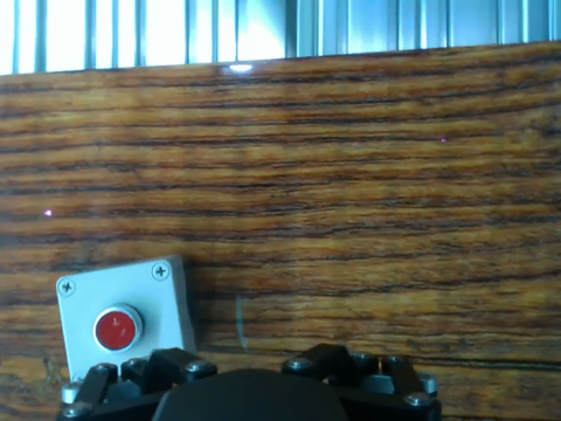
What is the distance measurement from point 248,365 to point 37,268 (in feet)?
0.580

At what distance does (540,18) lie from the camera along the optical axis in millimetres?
403

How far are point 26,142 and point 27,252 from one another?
3.32 inches

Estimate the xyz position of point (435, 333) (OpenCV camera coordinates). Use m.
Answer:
(0.115, 0.092, 0.400)

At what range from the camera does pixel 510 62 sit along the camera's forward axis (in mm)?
402

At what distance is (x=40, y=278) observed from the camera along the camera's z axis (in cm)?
39.8

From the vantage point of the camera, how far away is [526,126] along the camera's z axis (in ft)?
1.316

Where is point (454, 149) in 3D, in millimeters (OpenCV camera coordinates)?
(129, -46, 400)

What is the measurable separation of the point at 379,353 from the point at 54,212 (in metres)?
0.268

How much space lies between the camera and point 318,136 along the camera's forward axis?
0.400 metres

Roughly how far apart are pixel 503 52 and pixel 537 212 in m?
0.122

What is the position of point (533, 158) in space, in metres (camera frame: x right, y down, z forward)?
(0.187, -0.039, 0.401)

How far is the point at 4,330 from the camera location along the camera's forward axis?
0.398 metres

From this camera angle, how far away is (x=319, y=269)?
0.400 metres

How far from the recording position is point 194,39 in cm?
40.3

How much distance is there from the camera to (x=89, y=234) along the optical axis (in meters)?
0.399

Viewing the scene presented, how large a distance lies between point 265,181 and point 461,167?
0.146 metres

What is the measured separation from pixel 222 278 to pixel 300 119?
0.135m
